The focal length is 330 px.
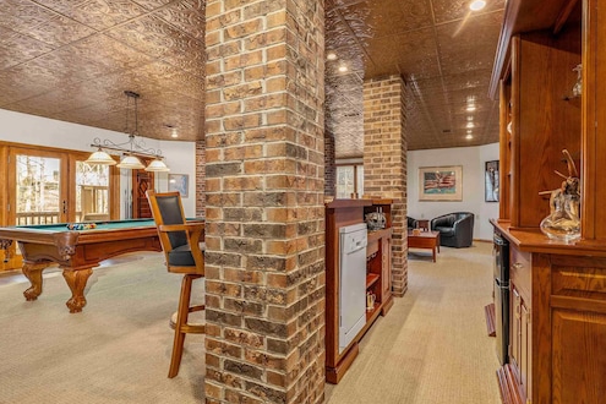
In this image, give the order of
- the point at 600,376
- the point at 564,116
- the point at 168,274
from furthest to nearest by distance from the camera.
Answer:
the point at 168,274 → the point at 564,116 → the point at 600,376

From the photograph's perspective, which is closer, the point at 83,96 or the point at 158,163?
the point at 83,96

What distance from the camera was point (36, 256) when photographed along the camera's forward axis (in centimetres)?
333

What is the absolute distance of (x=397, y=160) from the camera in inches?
154

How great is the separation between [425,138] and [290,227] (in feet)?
25.8

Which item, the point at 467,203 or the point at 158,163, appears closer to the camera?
the point at 158,163

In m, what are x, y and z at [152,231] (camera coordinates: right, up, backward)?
(-1.72, -0.34, -3.68)

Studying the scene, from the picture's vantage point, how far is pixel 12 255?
5229mm

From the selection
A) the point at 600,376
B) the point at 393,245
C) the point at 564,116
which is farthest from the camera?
the point at 393,245

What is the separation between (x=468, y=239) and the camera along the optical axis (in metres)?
8.24

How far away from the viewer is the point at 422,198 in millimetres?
10202

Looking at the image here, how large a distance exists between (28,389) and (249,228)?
184cm

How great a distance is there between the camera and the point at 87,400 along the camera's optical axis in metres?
1.86

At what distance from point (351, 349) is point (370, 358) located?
0.18 metres

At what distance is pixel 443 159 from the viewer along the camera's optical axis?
9.93 m

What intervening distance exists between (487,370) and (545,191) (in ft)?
4.05

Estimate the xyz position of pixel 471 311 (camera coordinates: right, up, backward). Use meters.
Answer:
(1.70, -1.10, -3.48)

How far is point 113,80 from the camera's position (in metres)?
3.97

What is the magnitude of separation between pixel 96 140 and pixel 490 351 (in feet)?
23.9

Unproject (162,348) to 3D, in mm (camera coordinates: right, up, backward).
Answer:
(-1104, -1138, -2545)

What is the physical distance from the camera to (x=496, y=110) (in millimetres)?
5739

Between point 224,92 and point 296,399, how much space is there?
1.42m

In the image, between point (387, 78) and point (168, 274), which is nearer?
point (387, 78)
